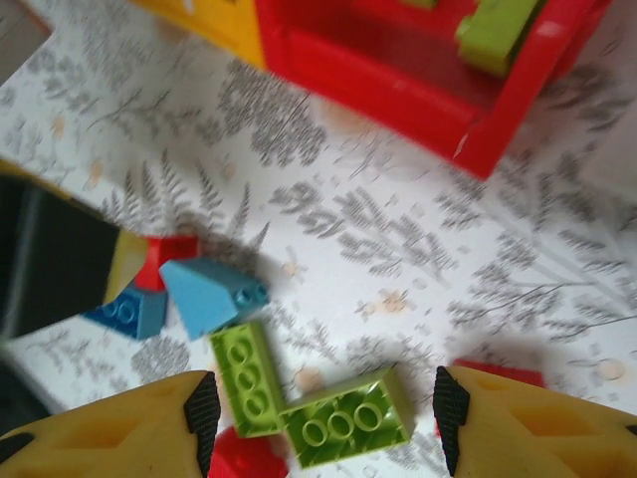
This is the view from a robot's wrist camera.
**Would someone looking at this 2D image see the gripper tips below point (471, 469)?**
No.

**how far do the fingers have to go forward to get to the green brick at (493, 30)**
It's 3.9 inches.

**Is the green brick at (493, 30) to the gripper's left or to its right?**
Easy: right.

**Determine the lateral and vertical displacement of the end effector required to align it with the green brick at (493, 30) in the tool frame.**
It's 2.6 inches to the right and 3.2 inches up in the gripper's frame.

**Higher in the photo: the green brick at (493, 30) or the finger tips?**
The green brick at (493, 30) is higher in the photo.

